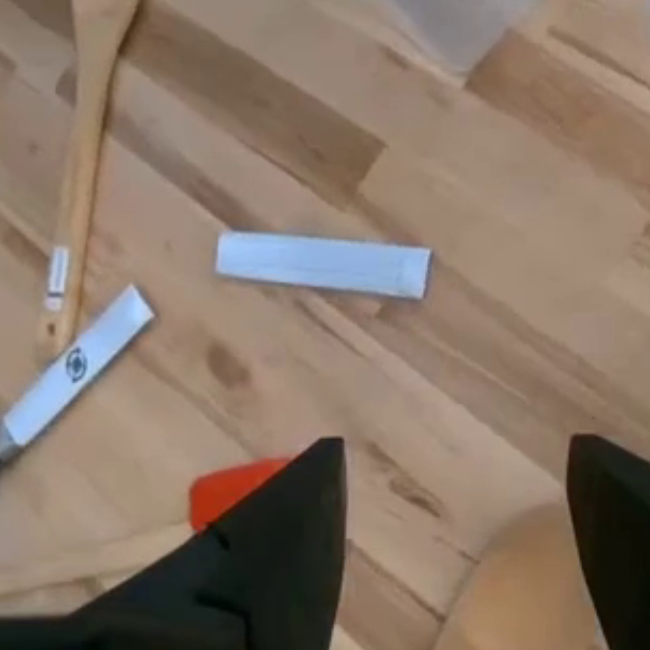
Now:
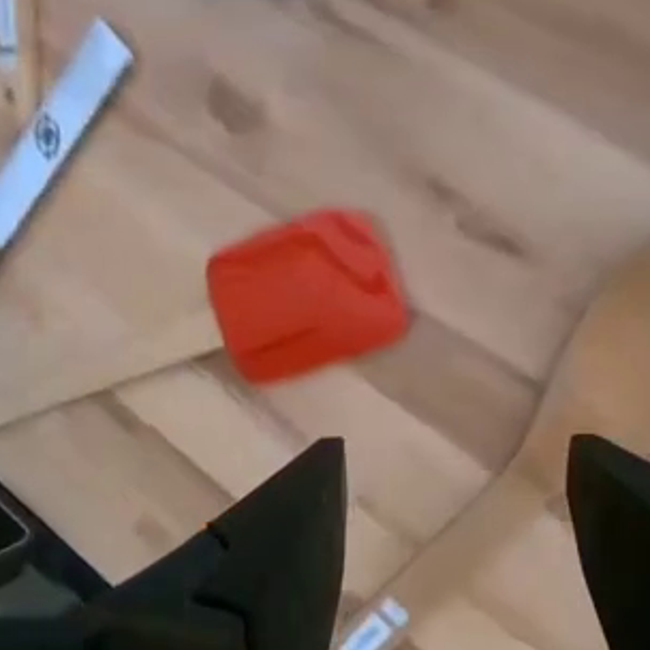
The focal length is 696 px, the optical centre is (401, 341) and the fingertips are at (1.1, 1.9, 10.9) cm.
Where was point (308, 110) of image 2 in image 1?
[283, 379]
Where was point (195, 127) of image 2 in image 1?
[196, 377]
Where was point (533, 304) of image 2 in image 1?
[441, 552]
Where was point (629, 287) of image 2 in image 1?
[510, 548]
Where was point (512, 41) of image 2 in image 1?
[435, 353]
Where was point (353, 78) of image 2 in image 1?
[318, 360]
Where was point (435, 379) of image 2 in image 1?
[363, 603]
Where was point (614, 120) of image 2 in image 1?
[506, 423]
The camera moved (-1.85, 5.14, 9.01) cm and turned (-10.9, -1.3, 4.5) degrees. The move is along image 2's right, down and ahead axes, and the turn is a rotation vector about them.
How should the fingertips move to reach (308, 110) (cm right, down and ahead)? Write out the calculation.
In image 1: (283, 379)
Lens distortion: small
With the camera's turn undone = (283, 379) rotated by (10.9, 1.3, -4.5) degrees = (297, 255)
Parallax in y = 255 - 110 = 145 px
Pixels from centre = 255 - 341 = -86 px
Depth = (focal length * move down - pixels from centre * move ahead) / parallax = (696 * 5.14 - (-86) * 9.01) / 145 = (3577.44 - (-774.86)) / 145 = 4352.3 / 145 = 30.0 cm
Right of the camera = (x - centre x) * depth / focal length = (308 - 401) * 30.0 / 696 = -4.0 cm
Down from the camera = (y - centre y) * depth / focal length = (110 - 341) * 30.0 / 696 = -10.0 cm
Offset = (right, down, depth) - fingertips = (-4.0, -10.0, 30.0) - (1.1, 1.9, 10.9) = (-5.1, -11.9, 19.1) cm
Between the fingers? no
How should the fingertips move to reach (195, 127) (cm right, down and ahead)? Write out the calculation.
In image 1: (196, 377)
Lens distortion: small
With the camera's turn undone = (196, 377) rotated by (10.9, 1.3, -4.5) degrees = (210, 260)
Parallax in y = 260 - 127 = 133 px
Pixels from centre = 260 - 341 = -81 px
Depth = (focal length * move down - pixels from centre * move ahead) / parallax = (696 * 5.14 - (-81) * 9.01) / 133 = (3577.44 - (-729.81)) / 133 = 4307.25 / 133 = 32.4 cm
Right of the camera ≈ -9.7 cm
Down from the camera ≈ -10.1 cm
Offset = (right, down, depth) - fingertips = (-9.7, -10.1, 32.4) - (1.1, 1.9, 10.9) = (-10.8, -12.0, 21.5) cm
Between the fingers? no
